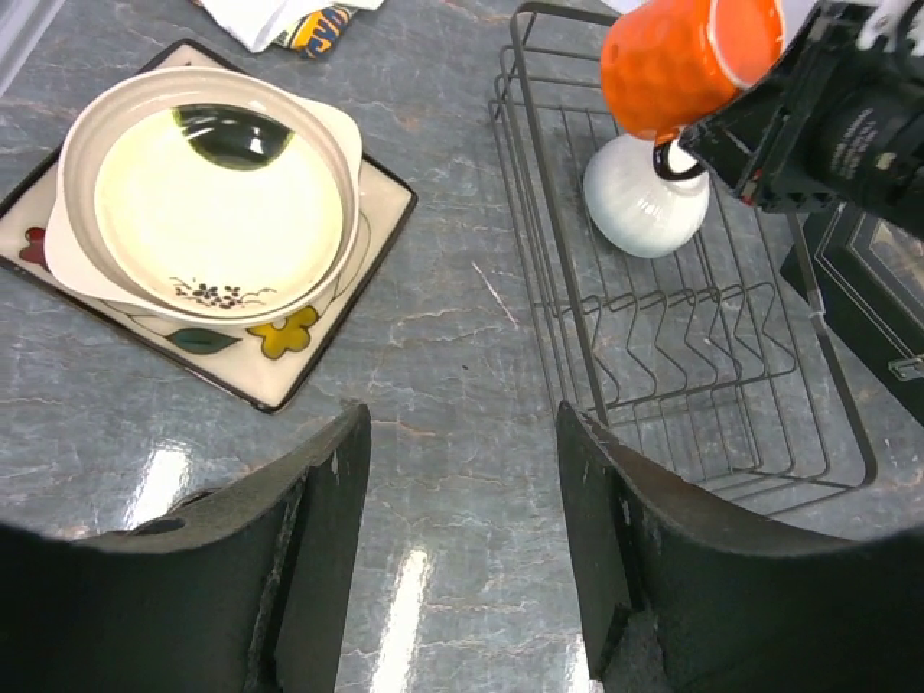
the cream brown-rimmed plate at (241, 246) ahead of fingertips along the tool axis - 22cm
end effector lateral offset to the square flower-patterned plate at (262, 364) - 14cm to the left
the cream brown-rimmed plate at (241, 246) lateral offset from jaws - 15cm to the left
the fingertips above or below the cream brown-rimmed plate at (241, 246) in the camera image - below
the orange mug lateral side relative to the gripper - right
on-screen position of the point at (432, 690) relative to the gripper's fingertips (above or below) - below
